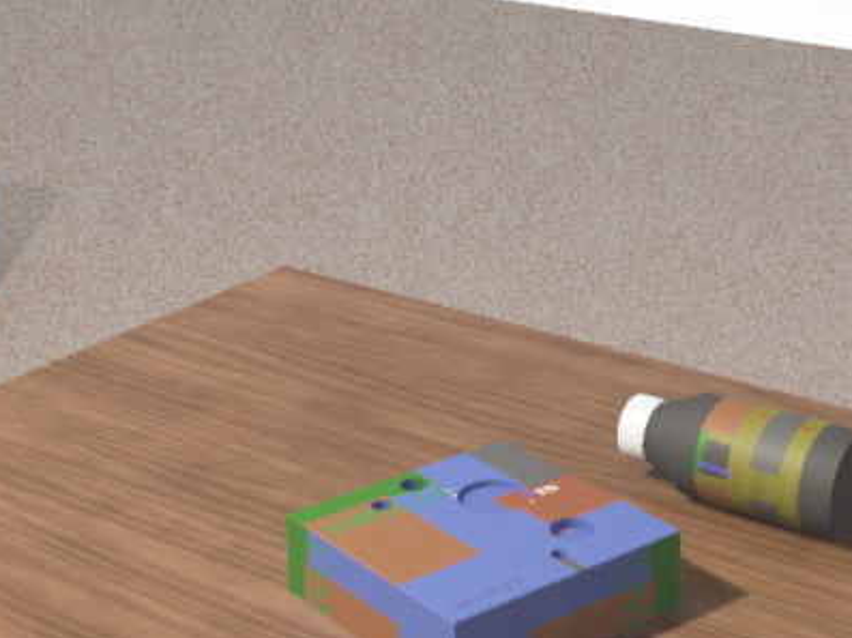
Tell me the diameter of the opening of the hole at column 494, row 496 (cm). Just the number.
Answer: 3.1
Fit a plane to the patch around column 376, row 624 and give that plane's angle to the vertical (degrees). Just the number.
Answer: 0
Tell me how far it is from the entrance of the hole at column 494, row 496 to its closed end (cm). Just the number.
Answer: 0.3
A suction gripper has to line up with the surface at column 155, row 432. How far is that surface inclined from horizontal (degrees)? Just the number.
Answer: 0
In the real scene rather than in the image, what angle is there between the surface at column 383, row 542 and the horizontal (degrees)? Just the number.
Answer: 0
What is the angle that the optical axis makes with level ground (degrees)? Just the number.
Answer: 21
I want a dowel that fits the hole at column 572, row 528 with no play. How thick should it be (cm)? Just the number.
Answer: 1.9
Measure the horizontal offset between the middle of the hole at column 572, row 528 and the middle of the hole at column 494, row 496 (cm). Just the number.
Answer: 4.3
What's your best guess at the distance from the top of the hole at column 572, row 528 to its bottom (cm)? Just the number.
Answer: 0.5
